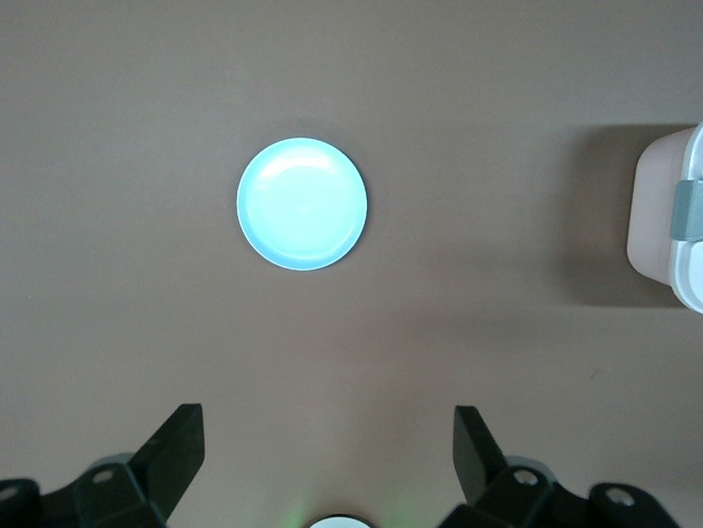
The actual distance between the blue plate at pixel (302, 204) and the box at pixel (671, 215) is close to 460 mm.
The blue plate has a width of 186 mm.
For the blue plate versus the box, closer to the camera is the box.
